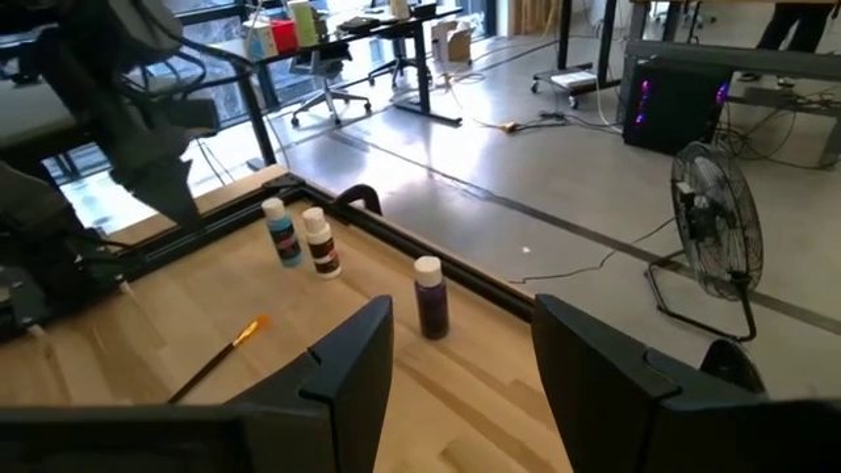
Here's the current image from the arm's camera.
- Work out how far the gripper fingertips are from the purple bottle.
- 0.335 m away.
